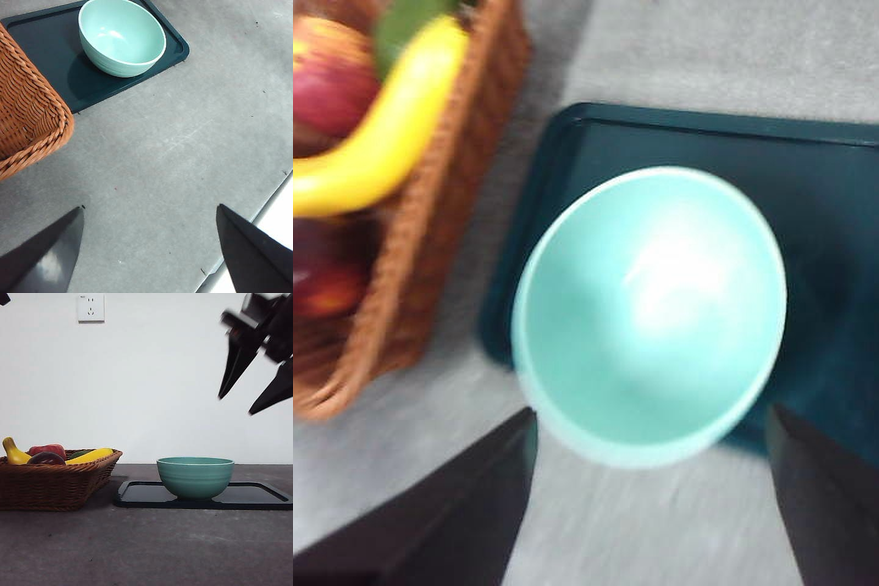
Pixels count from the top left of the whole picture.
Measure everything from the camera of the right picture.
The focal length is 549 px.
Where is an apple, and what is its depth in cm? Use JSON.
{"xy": [322, 78], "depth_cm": 33.4}
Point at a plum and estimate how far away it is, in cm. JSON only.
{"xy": [304, 270], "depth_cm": 30.8}
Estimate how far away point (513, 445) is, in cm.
10.3
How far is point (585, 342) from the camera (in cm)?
26.7
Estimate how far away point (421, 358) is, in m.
0.340
